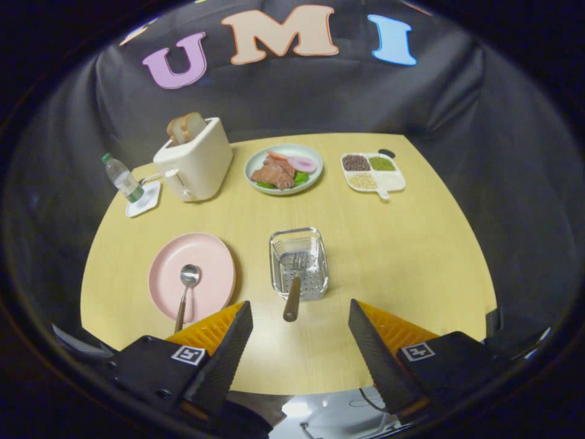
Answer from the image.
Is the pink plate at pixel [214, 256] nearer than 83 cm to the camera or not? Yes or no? yes
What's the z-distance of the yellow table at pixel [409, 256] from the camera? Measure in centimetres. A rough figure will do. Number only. 34
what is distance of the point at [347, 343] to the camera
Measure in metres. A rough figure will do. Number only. 0.25
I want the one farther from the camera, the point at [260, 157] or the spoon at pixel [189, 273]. point at [260, 157]
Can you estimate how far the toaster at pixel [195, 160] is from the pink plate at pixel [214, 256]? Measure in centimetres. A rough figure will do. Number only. 24
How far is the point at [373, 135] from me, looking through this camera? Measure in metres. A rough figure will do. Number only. 0.63
